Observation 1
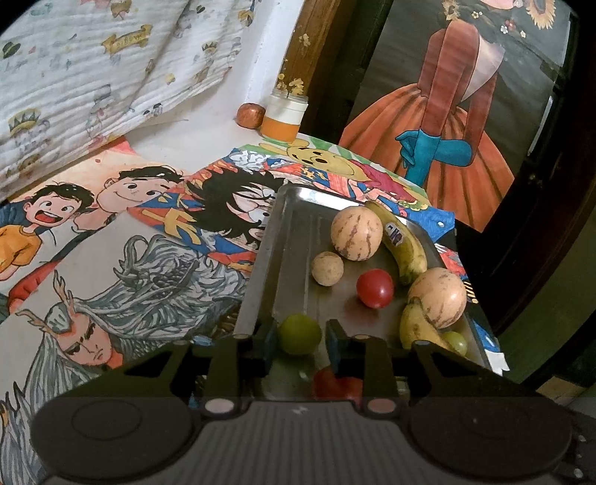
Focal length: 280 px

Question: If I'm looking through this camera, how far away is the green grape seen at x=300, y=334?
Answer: Roughly 15.6 centimeters.

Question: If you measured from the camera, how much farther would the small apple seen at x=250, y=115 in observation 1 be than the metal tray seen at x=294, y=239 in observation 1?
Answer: Roughly 27.8 centimeters.

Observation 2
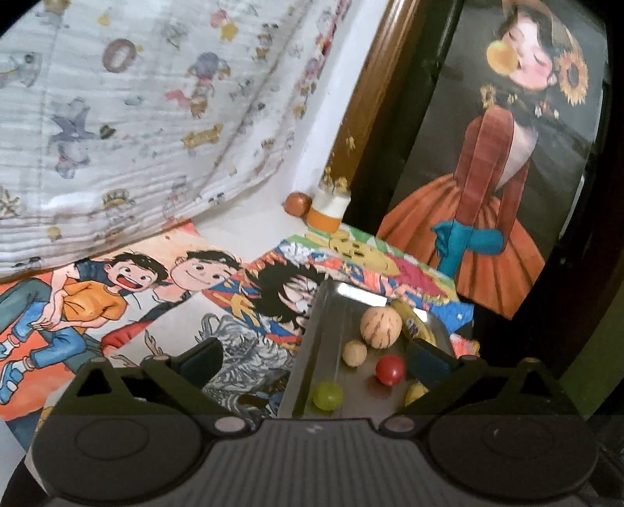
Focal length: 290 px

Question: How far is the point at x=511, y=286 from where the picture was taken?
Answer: Roughly 85.5 centimeters.

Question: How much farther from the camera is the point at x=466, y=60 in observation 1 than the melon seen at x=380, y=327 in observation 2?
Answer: 23.5 centimeters.

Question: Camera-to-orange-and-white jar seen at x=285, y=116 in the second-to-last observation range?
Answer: Roughly 50.9 centimeters.

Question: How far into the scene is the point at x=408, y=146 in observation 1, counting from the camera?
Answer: Roughly 77.5 centimeters.

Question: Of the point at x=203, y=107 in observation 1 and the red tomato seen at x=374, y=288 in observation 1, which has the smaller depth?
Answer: The red tomato seen at x=374, y=288 in observation 1.

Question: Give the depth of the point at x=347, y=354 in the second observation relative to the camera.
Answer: Roughly 29.8 centimeters.

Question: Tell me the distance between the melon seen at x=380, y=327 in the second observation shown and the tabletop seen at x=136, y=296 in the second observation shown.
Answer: Roughly 28.0 centimeters.

